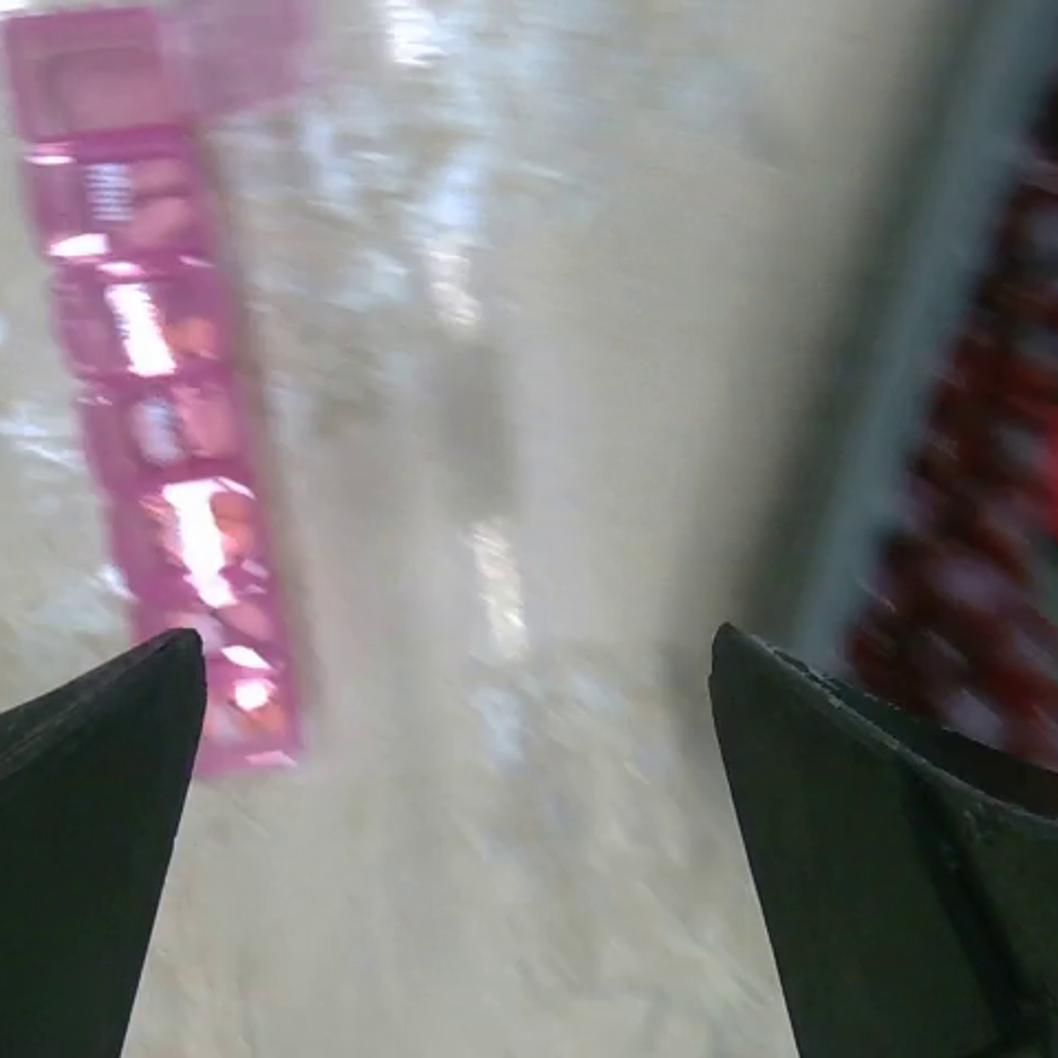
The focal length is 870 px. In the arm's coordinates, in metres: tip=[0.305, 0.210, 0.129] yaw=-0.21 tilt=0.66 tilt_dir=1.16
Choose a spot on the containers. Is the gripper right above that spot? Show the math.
Containers: pixel (162, 375)
Spot straight below the gripper: (401, 515)
Offset right in the picture ≈ -0.062 m
Offset up in the picture ≈ 0.042 m
Picture right, in the arm's axes = (cos(yaw), sin(yaw)) = (cos(-0.21), sin(-0.21)) = (0.978, -0.208)
Picture up, in the arm's axes = (-sin(yaw), cos(yaw)) = (0.208, 0.978)
Move = offset right × picture right + offset up × picture up = -0.062 × (0.978, -0.208) + 0.042 × (0.208, 0.978) = (-0.052, 0.054) m
Goal = tip + move = (0.305, 0.210) + (-0.052, 0.054) = (0.253, 0.264) m
Length of the move = √((-0.052)² + 0.054²) = 0.075 m
Lined up (within 0.02 m)? 0.075 ≥ 0.02, so no
